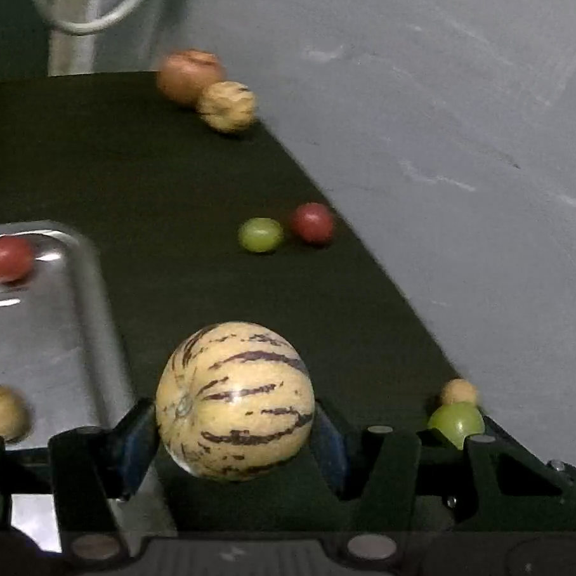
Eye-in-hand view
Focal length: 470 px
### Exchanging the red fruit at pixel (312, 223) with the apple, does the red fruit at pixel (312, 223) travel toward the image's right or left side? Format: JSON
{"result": "left"}

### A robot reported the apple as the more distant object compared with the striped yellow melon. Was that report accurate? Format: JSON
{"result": "yes"}

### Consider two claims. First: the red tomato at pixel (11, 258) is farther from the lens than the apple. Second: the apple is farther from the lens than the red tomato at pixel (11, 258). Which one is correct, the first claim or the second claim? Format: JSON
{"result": "the second claim"}

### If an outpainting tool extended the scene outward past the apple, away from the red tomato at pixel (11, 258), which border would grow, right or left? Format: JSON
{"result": "right"}

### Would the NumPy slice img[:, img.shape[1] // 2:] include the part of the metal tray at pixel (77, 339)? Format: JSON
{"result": "no"}

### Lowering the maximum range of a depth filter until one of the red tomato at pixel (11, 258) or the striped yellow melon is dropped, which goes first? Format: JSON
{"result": "the red tomato"}

